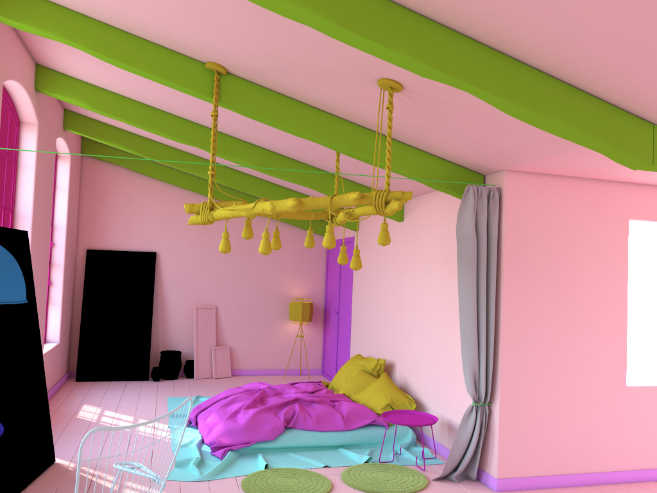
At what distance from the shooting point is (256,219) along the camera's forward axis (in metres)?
10.7

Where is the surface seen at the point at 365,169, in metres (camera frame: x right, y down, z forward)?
(0.43, -0.98, 6.61)

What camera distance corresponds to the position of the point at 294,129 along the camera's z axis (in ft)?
16.7

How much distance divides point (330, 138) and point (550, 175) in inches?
83.5

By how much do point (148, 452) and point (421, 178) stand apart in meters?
3.91

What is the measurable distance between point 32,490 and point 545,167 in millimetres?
5199

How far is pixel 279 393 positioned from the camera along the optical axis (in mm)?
7045

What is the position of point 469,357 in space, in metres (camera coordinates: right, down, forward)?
(1.30, 0.97, 5.24)

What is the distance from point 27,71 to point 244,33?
10.5 feet

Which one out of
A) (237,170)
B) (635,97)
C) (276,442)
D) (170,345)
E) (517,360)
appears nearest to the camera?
(635,97)

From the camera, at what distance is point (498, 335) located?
5238 mm

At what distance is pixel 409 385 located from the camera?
279 inches

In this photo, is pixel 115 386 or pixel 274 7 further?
pixel 115 386

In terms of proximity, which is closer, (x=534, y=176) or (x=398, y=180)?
(x=534, y=176)

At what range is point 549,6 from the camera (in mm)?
2825

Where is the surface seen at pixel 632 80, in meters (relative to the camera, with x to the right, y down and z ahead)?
(1.73, -0.98, 3.24)

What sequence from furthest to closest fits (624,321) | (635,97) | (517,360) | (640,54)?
(624,321)
(517,360)
(635,97)
(640,54)

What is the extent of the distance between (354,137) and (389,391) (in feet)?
10.4

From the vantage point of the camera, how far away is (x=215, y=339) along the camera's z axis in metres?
10.3

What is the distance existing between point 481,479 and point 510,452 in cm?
42

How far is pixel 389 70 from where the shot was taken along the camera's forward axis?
4000 mm

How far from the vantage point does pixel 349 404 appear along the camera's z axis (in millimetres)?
6643

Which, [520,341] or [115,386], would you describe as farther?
[115,386]
